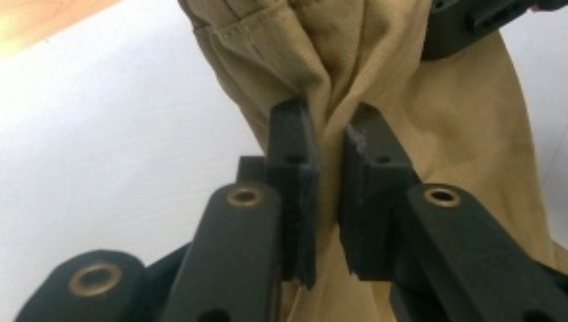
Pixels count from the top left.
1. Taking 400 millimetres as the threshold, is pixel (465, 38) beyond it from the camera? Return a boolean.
False
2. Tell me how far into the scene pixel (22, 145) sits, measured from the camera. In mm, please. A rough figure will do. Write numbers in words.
Two hundred twenty-four millimetres.
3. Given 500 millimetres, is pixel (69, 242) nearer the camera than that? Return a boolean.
True
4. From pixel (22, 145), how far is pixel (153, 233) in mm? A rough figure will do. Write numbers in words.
Eighty-eight millimetres.
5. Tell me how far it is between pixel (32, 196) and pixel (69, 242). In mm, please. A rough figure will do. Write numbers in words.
Thirty-four millimetres.
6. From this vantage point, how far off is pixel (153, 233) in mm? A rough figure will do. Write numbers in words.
Two hundred four millimetres.
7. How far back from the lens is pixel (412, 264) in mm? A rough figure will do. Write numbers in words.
Seventy-five millimetres.
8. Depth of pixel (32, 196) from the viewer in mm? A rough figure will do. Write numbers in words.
Two hundred eight millimetres.
